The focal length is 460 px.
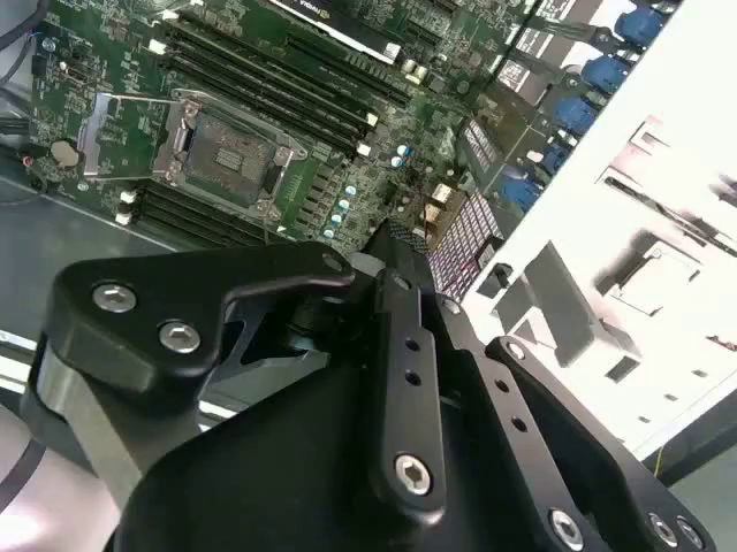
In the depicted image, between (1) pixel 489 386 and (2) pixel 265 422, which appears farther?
(1) pixel 489 386

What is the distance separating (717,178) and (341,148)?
0.29 metres

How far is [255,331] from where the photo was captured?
0.10m

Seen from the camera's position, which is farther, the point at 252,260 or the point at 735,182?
the point at 735,182

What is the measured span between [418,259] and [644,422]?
0.49 metres

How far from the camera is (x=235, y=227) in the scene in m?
0.37

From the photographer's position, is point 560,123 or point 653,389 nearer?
point 560,123

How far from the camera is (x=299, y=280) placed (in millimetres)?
103

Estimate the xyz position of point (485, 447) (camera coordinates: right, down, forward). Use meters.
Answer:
(0.022, 0.032, 0.083)

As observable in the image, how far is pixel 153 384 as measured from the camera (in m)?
0.07

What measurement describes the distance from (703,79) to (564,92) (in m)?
0.19

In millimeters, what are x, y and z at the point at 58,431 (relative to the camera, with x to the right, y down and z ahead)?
(-55, 28, 80)

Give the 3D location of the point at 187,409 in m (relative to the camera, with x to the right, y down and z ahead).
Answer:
(-0.029, 0.022, 0.073)

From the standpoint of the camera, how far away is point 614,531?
3.32 inches

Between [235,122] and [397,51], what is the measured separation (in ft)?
0.45

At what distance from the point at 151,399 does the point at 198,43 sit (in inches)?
11.75

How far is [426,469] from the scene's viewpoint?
0.07m

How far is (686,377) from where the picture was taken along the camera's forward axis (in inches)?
18.37

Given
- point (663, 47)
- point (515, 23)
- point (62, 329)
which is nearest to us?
point (62, 329)

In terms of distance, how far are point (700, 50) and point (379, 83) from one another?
19.2 centimetres

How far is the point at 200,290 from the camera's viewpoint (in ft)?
0.28

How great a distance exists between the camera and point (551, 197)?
191mm

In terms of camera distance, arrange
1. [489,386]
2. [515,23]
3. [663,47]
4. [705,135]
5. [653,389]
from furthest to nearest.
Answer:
[653,389] > [705,135] > [515,23] > [663,47] > [489,386]
